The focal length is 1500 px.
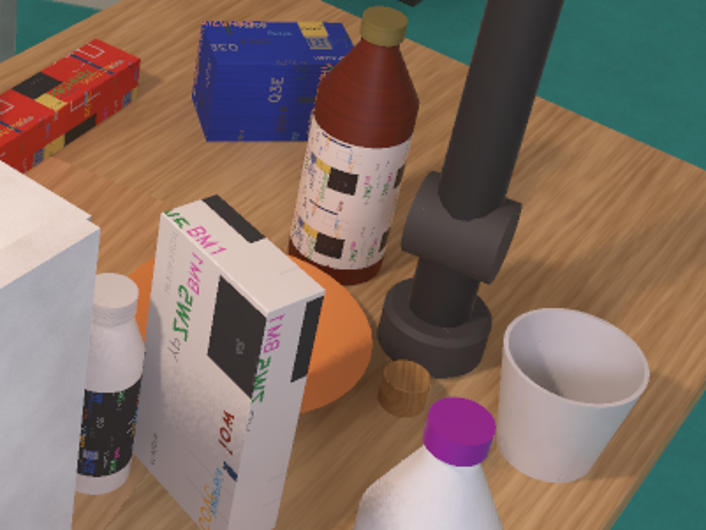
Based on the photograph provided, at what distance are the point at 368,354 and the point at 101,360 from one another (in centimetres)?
23.2

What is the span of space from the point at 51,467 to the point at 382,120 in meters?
0.461

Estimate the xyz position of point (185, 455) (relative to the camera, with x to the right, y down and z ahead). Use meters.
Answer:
(-0.096, 0.109, 0.864)

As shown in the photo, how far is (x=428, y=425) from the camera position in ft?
2.174

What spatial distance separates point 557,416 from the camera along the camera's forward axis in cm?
91.6

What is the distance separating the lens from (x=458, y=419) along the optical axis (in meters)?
0.665

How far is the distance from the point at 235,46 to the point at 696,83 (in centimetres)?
185.8

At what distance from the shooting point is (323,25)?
4.025 ft

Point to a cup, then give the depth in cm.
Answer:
(569, 370), 99.2 cm

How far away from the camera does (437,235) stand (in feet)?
3.157

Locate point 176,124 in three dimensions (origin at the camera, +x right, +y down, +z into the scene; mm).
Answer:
(-142, -114, 1209)

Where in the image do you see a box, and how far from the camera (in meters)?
[224, 368], 0.804 meters

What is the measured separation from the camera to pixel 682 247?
1.196 meters

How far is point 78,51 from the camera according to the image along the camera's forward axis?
1.192 meters

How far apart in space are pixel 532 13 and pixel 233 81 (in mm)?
352

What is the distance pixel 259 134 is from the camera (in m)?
1.205
